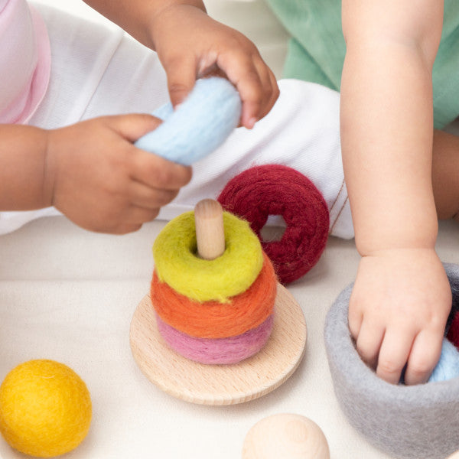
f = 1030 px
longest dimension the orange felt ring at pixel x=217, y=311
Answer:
7.5cm
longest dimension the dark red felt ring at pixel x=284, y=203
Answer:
8.5cm
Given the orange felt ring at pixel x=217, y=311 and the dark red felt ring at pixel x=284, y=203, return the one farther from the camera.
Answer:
The dark red felt ring
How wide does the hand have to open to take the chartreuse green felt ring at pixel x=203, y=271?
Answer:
7.1cm
